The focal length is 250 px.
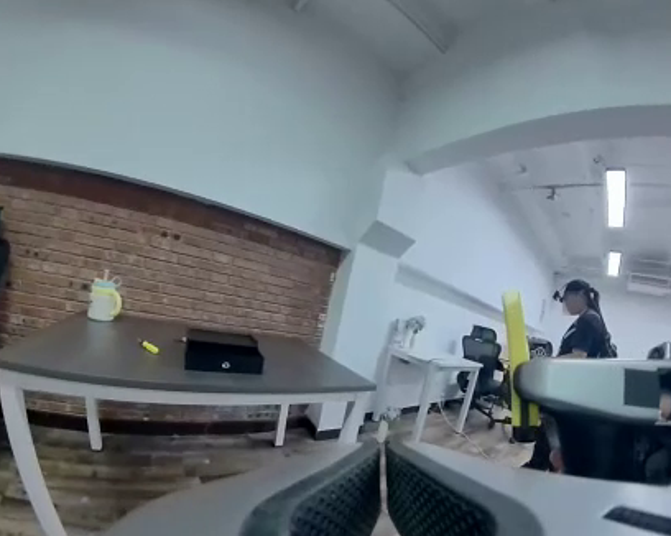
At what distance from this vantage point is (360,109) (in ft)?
5.892

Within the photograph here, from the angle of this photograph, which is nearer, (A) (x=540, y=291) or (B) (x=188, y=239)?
(B) (x=188, y=239)

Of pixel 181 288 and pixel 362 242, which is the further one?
pixel 362 242

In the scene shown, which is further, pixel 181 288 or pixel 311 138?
pixel 311 138

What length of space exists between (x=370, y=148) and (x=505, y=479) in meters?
2.062

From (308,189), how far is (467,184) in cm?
200.8

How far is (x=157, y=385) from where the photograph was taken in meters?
0.513

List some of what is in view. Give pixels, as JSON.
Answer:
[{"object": "box", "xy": [224, 352]}]

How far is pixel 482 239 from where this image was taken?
277.9cm

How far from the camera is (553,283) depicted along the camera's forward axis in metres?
4.674

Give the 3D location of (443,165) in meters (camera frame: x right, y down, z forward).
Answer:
(0.736, -0.762, 1.662)

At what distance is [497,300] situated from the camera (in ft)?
9.903

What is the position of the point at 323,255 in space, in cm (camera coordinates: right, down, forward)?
(-8.8, -8.9, 179.6)

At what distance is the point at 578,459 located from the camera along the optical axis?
2.67 inches

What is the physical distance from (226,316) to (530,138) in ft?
6.755

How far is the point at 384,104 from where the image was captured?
75.33 inches

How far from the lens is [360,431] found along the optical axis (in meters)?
1.765

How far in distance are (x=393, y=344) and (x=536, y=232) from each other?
151.91 inches
